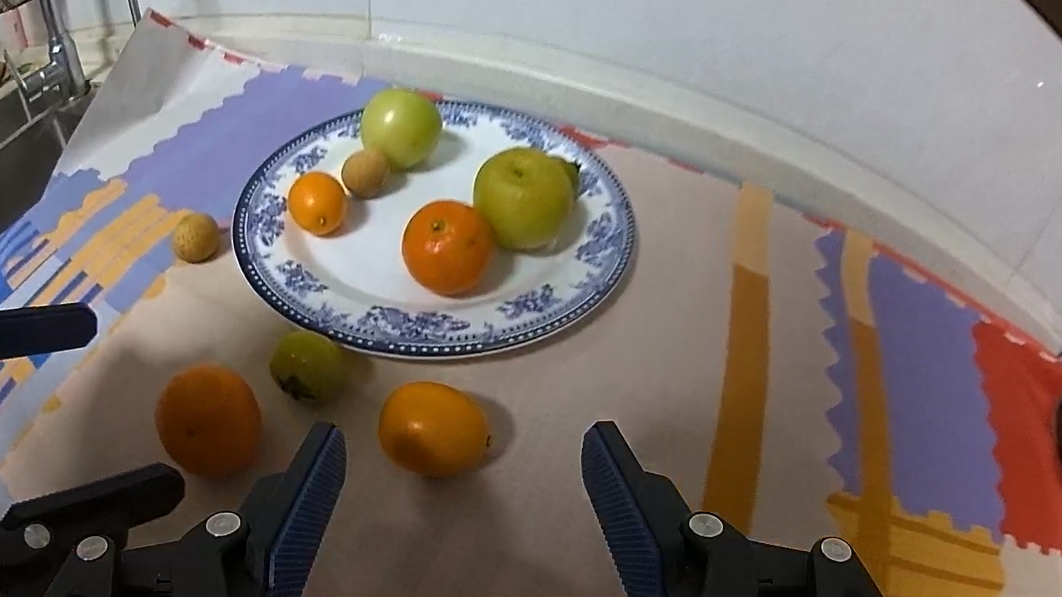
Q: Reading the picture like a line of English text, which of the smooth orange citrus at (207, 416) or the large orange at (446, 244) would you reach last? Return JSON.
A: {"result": "the large orange"}
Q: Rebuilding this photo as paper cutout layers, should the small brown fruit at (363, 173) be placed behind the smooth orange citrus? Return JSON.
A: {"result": "yes"}
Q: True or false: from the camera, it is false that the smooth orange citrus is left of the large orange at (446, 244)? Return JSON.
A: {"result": "false"}
